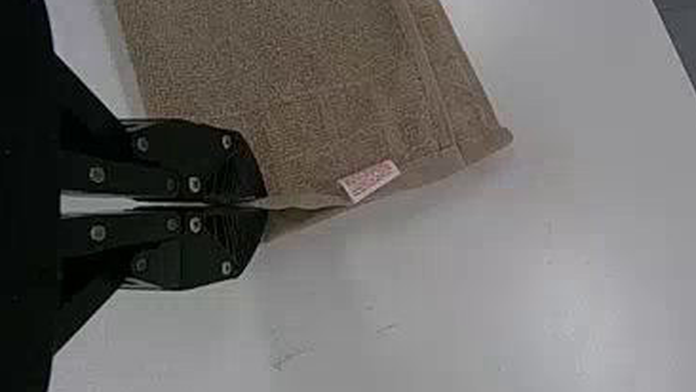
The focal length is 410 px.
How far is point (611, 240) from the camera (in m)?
0.26
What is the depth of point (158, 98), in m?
0.21
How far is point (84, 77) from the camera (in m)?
0.20
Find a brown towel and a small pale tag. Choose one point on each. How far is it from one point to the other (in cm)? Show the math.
Brown towel: pixel (314, 61), depth ≈ 22.9 cm
Small pale tag: pixel (364, 181), depth ≈ 21.6 cm
Offset across the image ≈ 7.3 cm
Depth offset = 22.9 - 21.6 = 1.3 cm
Distance = √(offset across the image² + depth offset²) = √(7.3² + 1.3²) = 7.4 cm
